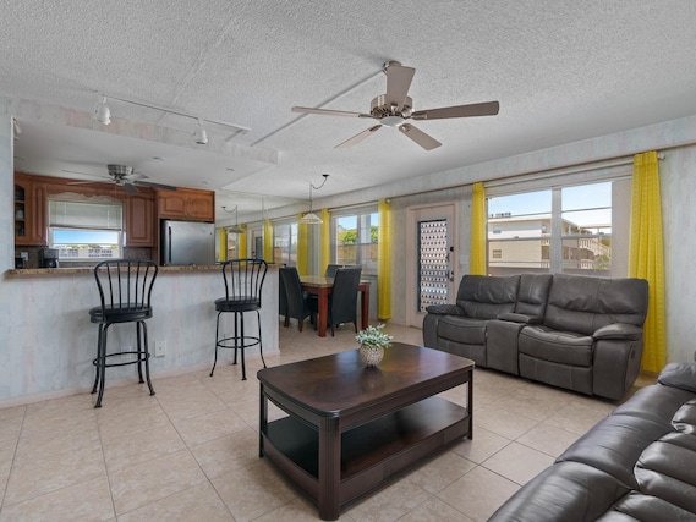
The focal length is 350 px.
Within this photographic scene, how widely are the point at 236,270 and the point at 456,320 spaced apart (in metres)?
2.56

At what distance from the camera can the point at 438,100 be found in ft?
9.55

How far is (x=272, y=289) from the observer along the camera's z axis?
4207 millimetres

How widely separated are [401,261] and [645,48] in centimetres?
438

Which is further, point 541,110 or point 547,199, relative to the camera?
point 547,199

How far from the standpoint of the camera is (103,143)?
361cm

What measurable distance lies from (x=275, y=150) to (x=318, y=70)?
202cm

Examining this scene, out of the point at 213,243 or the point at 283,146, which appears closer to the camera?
the point at 283,146

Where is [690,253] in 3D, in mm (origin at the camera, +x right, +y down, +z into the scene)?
(3230, -70, 3290)

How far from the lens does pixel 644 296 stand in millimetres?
3234

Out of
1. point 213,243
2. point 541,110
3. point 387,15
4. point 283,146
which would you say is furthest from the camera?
point 213,243

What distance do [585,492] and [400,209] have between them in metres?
5.36

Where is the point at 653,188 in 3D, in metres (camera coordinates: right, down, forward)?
(2.99, -0.71, 3.42)

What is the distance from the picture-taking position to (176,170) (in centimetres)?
465

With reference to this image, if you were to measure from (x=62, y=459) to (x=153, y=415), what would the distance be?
0.62 metres

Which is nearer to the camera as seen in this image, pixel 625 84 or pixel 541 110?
pixel 625 84

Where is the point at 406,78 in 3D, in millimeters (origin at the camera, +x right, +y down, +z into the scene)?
(328, -1017, 1966)

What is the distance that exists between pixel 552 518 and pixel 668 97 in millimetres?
3401

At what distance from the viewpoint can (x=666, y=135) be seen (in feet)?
11.0

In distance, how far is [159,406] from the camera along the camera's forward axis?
9.30 ft

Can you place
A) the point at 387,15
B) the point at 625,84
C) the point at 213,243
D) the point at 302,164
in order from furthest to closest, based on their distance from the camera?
the point at 213,243 → the point at 302,164 → the point at 625,84 → the point at 387,15

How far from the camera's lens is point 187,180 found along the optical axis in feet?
17.2

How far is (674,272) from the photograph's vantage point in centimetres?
338
